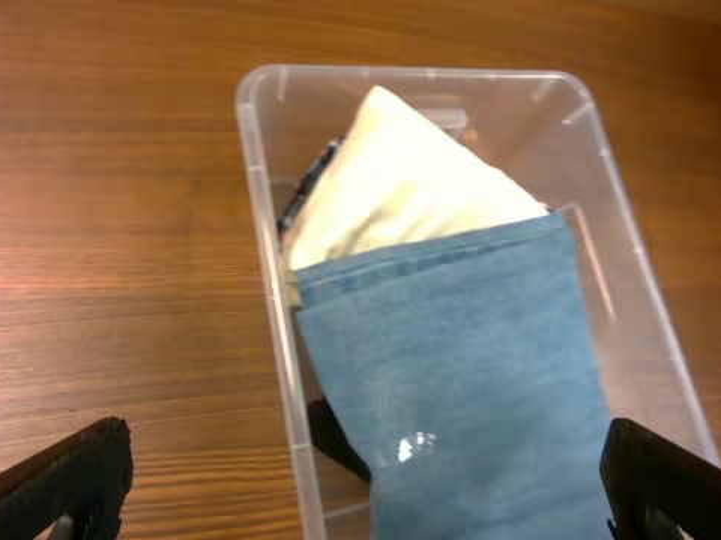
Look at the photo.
1. To have my jaws aim straight at the container at (400, 74), which way in my camera view: up or down? Return JSON.
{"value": "up"}
2. On which side, left or right, of the fingers is the container at (400, 74)? Return JSON.
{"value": "right"}
3. If I'm looking through this camera, how far away is the container at (400, 74) (cm)? Return JSON.
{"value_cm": 34.1}
